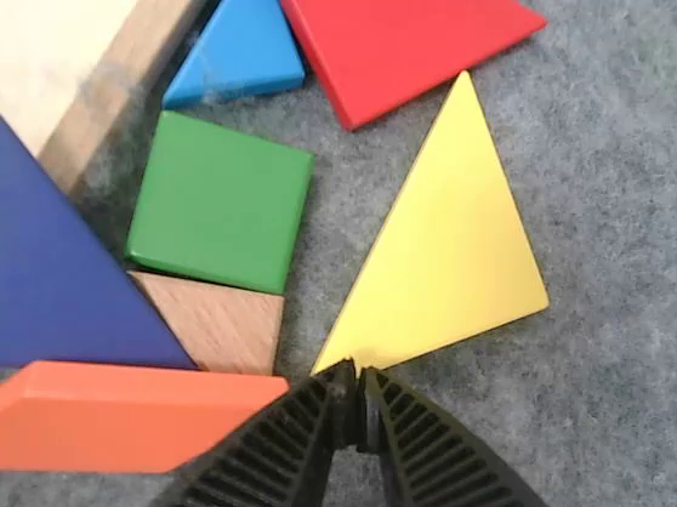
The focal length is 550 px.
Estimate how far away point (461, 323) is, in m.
0.141
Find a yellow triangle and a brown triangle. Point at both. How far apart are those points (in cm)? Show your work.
Yellow triangle: pixel (444, 250), depth ≈ 14.2 cm
Brown triangle: pixel (229, 329), depth ≈ 12.5 cm
Offset across the image ≈ 5.4 cm
Depth offset = 14.2 - 12.5 = 1.7 cm
Straight-line distance = √(offset across the image² + depth offset²) = √(5.4² + 1.7²) = 5.7 cm
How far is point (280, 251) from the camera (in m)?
0.128
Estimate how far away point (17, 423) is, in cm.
10.3
